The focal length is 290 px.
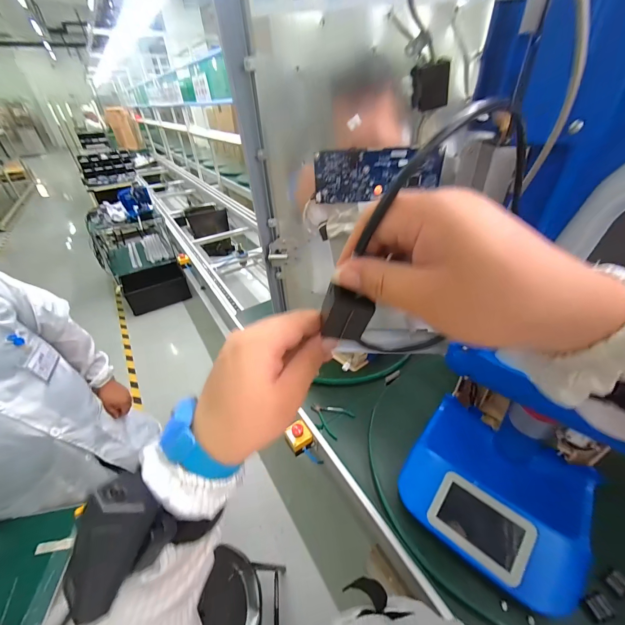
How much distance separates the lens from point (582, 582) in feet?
1.884

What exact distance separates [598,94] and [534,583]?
2.676ft

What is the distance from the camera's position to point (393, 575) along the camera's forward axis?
931mm

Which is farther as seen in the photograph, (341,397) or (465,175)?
(341,397)

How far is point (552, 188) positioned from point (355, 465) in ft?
2.689

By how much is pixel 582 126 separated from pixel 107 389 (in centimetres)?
115.1

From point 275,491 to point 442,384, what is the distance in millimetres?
909

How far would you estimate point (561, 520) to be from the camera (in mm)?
601

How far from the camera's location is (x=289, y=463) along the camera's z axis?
139.2 centimetres

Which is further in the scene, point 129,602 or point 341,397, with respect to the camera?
point 341,397

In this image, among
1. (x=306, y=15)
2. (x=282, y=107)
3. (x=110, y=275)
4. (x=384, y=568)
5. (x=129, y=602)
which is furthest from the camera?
(x=110, y=275)

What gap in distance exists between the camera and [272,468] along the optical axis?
1391 mm

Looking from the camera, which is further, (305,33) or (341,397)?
(341,397)

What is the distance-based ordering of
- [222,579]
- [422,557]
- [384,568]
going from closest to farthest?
[422,557] → [222,579] → [384,568]

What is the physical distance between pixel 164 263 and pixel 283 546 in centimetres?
225.5

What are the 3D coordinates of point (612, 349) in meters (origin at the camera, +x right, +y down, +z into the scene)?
(0.130, 0.016, 0.125)

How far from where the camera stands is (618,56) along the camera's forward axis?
245 millimetres

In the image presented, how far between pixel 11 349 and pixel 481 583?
112.5cm

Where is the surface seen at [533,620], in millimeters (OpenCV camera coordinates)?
(432, 602, 565)

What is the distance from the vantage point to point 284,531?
1205mm

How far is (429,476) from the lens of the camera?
71.1cm

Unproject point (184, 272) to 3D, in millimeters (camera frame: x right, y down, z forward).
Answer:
(-1092, -342, 2460)

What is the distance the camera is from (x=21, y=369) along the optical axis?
2.094ft
